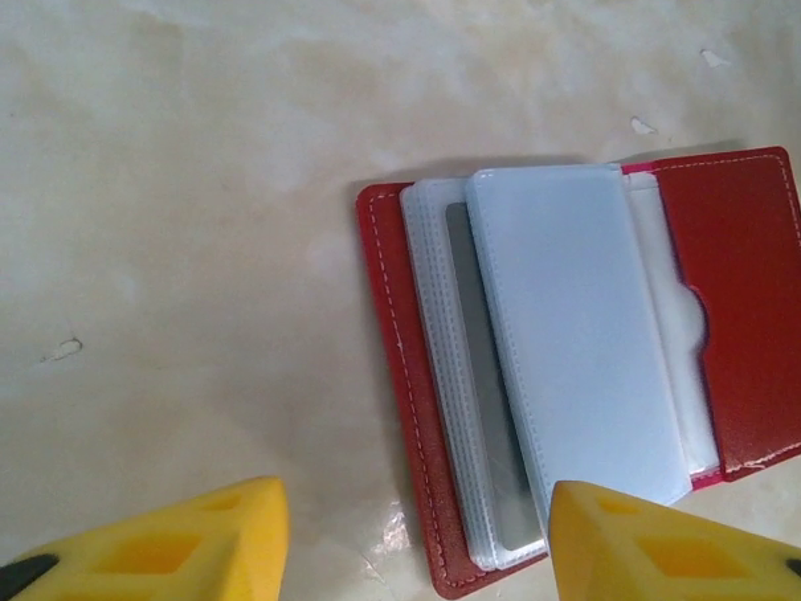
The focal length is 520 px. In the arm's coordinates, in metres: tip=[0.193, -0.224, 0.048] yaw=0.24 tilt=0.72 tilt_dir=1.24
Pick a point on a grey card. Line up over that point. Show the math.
Grey card: at (499, 444)
Where the gripper would land: (354, 474)
Offset right in the picture: about 0.035 m
Offset up in the picture: about 0.007 m
Picture right, in the arm's axes = (cos(yaw), sin(yaw)) = (cos(0.24), sin(0.24)) = (0.971, 0.238)
Picture up, in the arm's axes = (-sin(yaw), cos(yaw)) = (-0.238, 0.971)
Move = offset right * picture right + offset up * picture up = 0.035 * (0.971, 0.238) + 0.007 * (-0.238, 0.971) = (0.032, 0.015) m
New position = tip + move = (0.193, -0.224) + (0.032, 0.015) = (0.225, -0.209) m
Length of the move = sqrt(0.032^2 + 0.015^2) = 0.035 m
Lined up to begin with (within 0.02 m)? 0.035 >= 0.02, so no
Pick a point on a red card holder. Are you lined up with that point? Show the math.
Red card holder: at (742, 311)
Where the gripper would land: (354, 474)
Offset right in the picture: about 0.124 m
Offset up in the picture: about 0.046 m
Picture right, in the arm's axes = (cos(yaw), sin(yaw)) = (cos(0.24), sin(0.24)) = (0.971, 0.238)
Picture up, in the arm's axes = (-sin(yaw), cos(yaw)) = (-0.238, 0.971)
Move = offset right * picture right + offset up * picture up = 0.124 * (0.971, 0.238) + 0.046 * (-0.238, 0.971) = (0.109, 0.074) m
New position = tip + move = (0.193, -0.224) + (0.109, 0.074) = (0.302, -0.150) m
Length of the move = sqrt(0.109^2 + 0.074^2) = 0.132 m
Lined up (within 0.02 m)? 0.132 >= 0.02, so no
